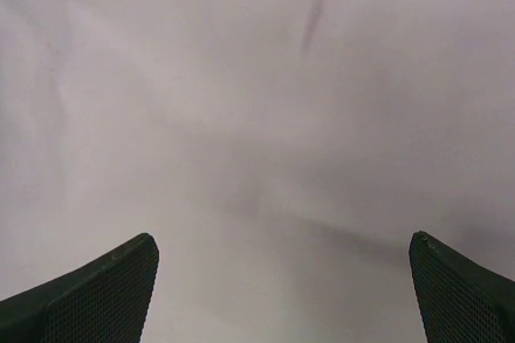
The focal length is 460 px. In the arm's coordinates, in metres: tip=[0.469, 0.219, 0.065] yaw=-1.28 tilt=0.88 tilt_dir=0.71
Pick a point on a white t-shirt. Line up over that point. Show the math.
White t-shirt: pixel (285, 86)
Where the gripper would land: (332, 219)
Error right in the picture ~ -0.020 m
Error up in the picture ~ 0.055 m
Picture right, in the arm's axes = (cos(yaw), sin(yaw)) = (cos(-1.28), sin(-1.28)) = (0.287, -0.958)
Picture up, in the arm's axes = (-sin(yaw), cos(yaw)) = (0.958, 0.287)
Move = error right * picture right + error up * picture up = -0.020 * (0.287, -0.958) + 0.055 * (0.958, 0.287) = (0.047, 0.035) m
Target = tip + move = (0.469, 0.219) + (0.047, 0.035) = (0.516, 0.254) m
Distance to move = sqrt(0.047**2 + 0.035**2) = 0.059 m
Lined up already (within 0.02 m)? 0.059 >= 0.02, so no
